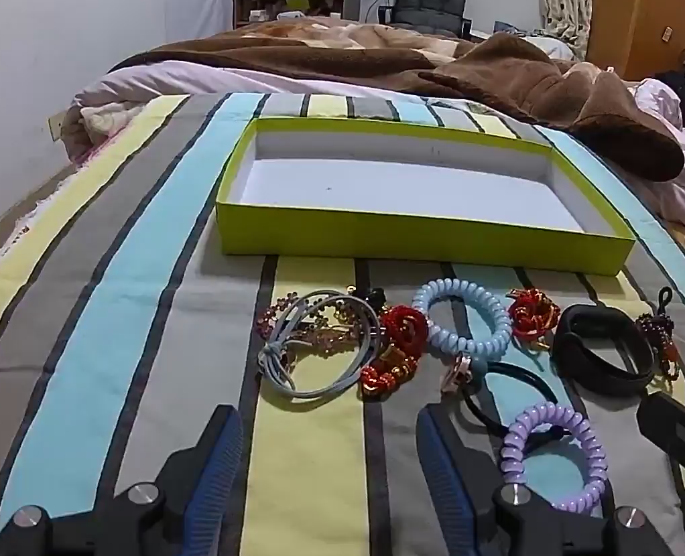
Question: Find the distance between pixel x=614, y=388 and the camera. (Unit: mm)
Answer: 171mm

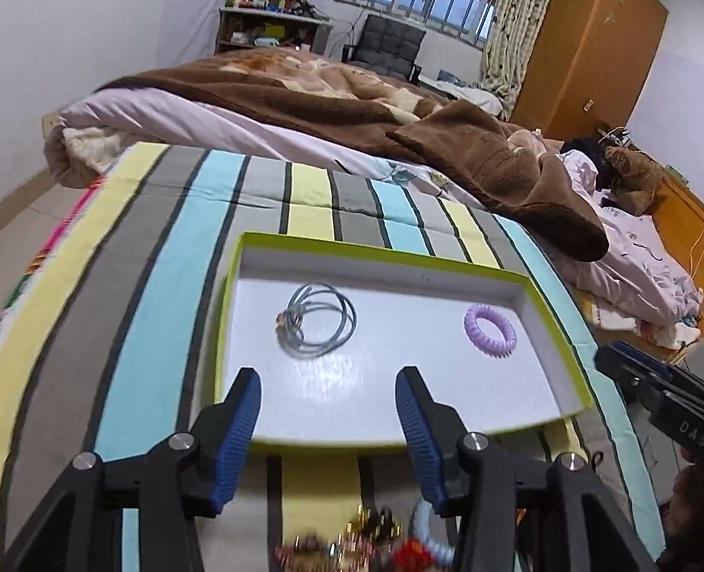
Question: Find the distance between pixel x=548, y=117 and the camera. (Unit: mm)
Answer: 1642mm

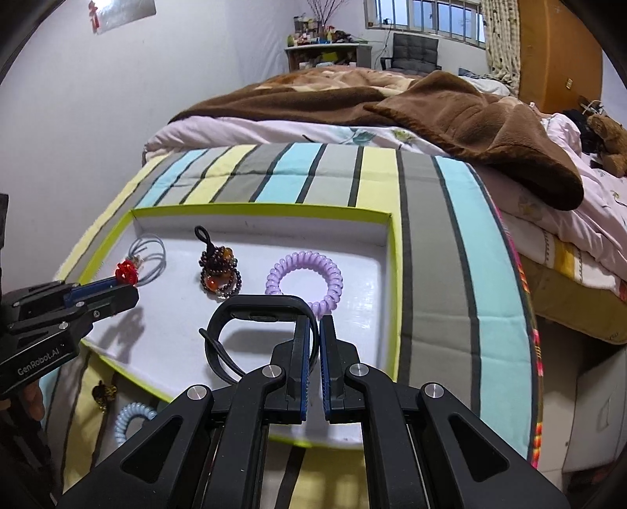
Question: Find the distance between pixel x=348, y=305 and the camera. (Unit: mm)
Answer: 159mm

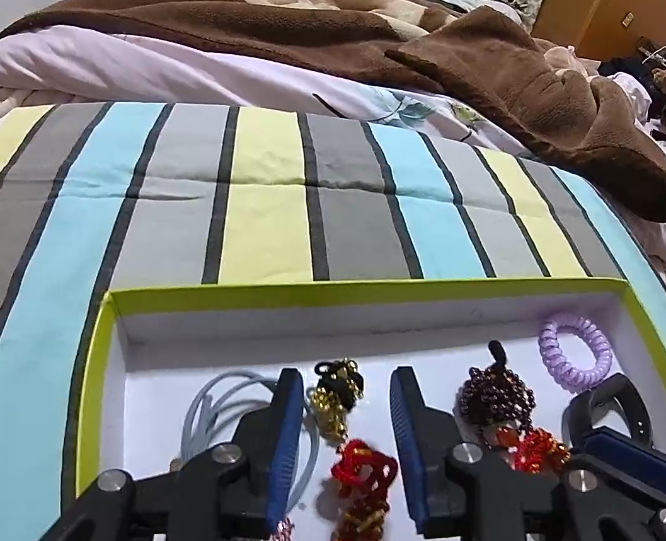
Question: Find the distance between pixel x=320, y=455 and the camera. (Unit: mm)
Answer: 128mm

